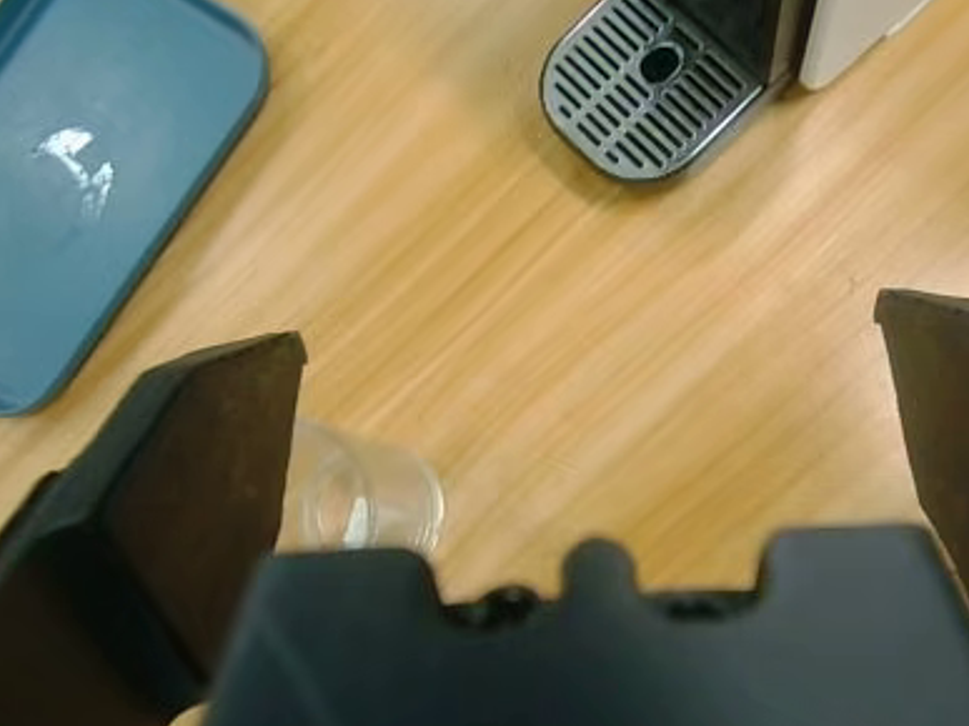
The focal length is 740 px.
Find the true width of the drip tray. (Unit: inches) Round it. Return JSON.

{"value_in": 3}

